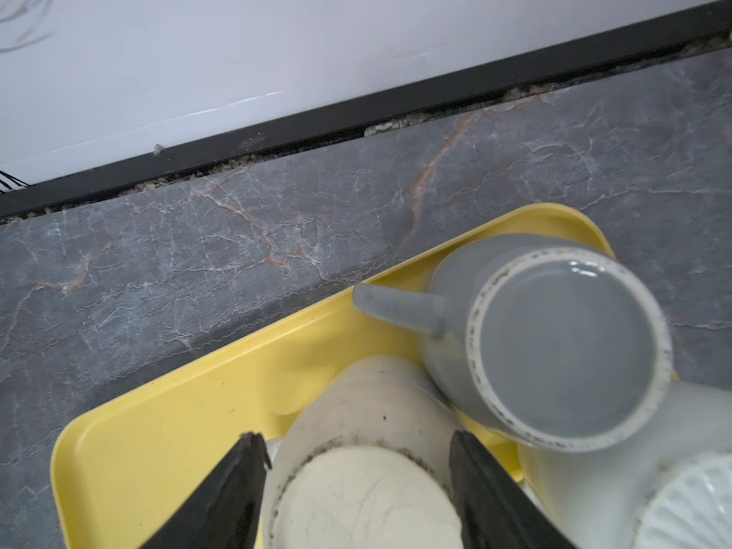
[request] In three-dimensional space, how far apart are the point at <529, 91> and the point at <251, 232>?
[reply] About 8.2 inches.
[request] Which lies at the greater depth: the point at <529, 91> or the point at <496, 478>?
[reply] The point at <529, 91> is deeper.
[request] The point at <511, 296> from the point at <476, 73>, distance?
[reply] ~7.6 inches
[request] Hey, which is nearer the camera, the point at <511, 296> or the point at <476, 73>?
[reply] That would be the point at <511, 296>.
[request] How far does the point at <542, 219> lie from the point of view of this shot?
[reply] I'd estimate 7.0 inches.
[request] distance from the point at <496, 478> to the point at <133, 76>?
[reply] Around 10.6 inches, point to point.
[request] Can you tell how far the point at <133, 76> is from the camera?
[reply] Estimated at 7.5 inches.
[request] Range to the point at <251, 232>?
[reply] Depth: 8.5 inches.
